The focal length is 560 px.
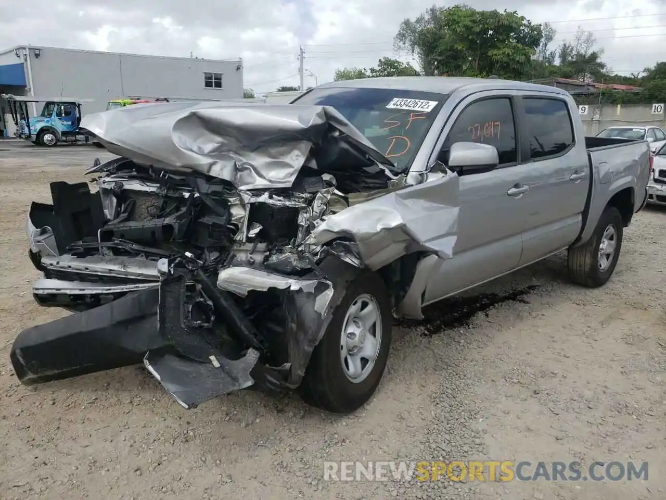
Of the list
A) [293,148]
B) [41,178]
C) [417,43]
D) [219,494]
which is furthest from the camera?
[417,43]

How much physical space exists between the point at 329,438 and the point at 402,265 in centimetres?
112

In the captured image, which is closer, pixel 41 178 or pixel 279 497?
pixel 279 497

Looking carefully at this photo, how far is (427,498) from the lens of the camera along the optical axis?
106 inches

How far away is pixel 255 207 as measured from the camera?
10.1ft

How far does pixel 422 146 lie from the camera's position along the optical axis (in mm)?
3598

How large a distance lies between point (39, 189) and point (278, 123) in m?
10.4

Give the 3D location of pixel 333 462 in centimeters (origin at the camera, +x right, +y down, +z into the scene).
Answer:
(0, 111, 290)

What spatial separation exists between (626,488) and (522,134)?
2.67 meters

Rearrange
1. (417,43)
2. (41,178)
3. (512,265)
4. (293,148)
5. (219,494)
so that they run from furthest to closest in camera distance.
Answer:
(417,43) → (41,178) → (512,265) → (293,148) → (219,494)

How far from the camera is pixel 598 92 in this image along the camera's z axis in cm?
2755

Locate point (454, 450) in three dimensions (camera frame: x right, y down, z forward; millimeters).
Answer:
(663, 1092, 3037)

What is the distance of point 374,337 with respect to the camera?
3.38m

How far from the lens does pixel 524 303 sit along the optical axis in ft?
17.2

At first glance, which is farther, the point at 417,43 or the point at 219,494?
the point at 417,43

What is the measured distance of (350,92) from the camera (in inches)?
174

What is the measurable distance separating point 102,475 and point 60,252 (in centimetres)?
148

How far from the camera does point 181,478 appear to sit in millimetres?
2730

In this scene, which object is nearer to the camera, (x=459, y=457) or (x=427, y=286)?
(x=459, y=457)

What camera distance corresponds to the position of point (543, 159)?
15.1ft

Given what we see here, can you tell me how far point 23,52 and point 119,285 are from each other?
35.1 metres

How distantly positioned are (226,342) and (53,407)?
1.27m

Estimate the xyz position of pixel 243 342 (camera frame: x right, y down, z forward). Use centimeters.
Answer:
(-46, 48, 288)
